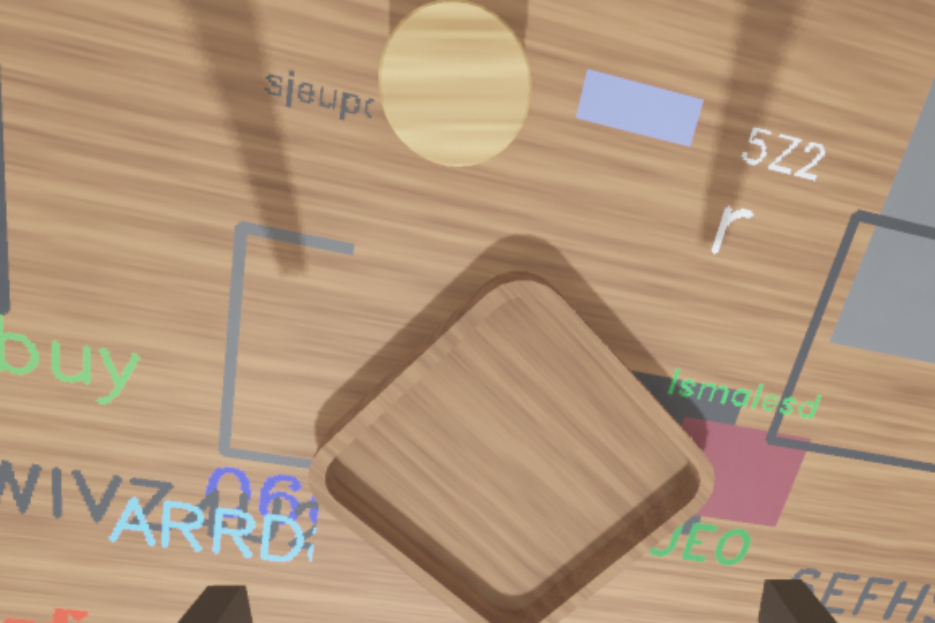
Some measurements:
Before grasping the cylinder, what lateral and vertical alignment move is needed?
=> Left: 0.011 metres, up: 0.100 metres
How far left or right of the fingertips is the spot at column 55, row 261?
=> Left: 0.125 metres
What's the lateral misalignment of the spot at column 795, row 169 relative to the jaws?
=> Right: 0.086 metres
Figure out if the end effector must move up or down in its own image frame to point at the spot at column 795, row 169.
=> Up
Range to the tray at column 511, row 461?
=> 0.203 metres
Looking at this photo, what's the depth of the cylinder?
=> 0.139 metres
